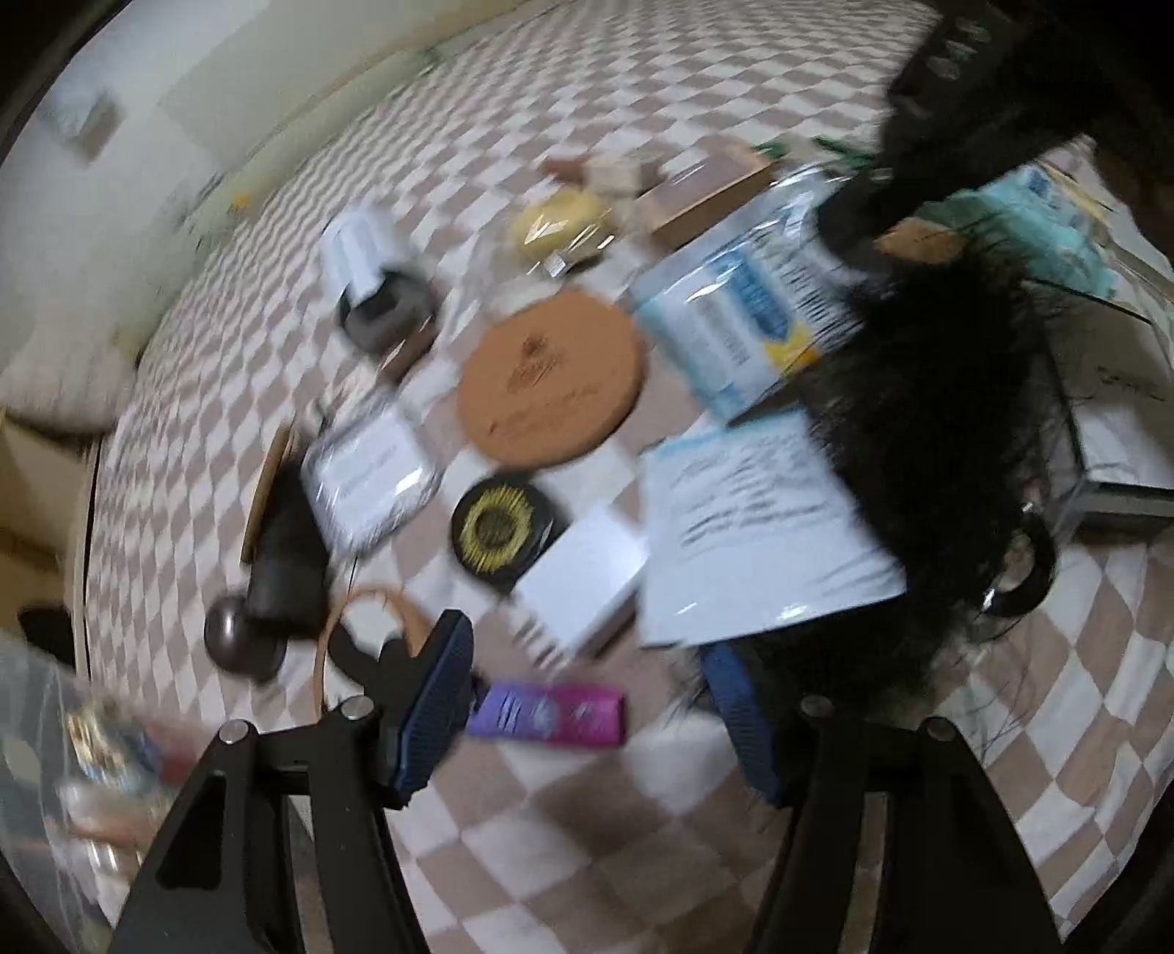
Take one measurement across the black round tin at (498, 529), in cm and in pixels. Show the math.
Physical size ≈ 4.4 cm
Opposite edges: (463, 571), (536, 486)
Size in the image = √((536 - 463)² + (571 - 486)²) = 112 px
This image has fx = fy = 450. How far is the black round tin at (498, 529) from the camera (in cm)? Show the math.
Distance from the camera = focal length × physical size / size in the image = 450 × 4.4 / 112 = 17.7 cm
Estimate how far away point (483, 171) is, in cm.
30.0
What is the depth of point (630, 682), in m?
0.153
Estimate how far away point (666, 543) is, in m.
0.137
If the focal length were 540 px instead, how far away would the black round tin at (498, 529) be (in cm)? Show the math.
Distance from the camera = focal length × physical size / size in the image = 540 × 4.4 / 112 = 21.2 cm
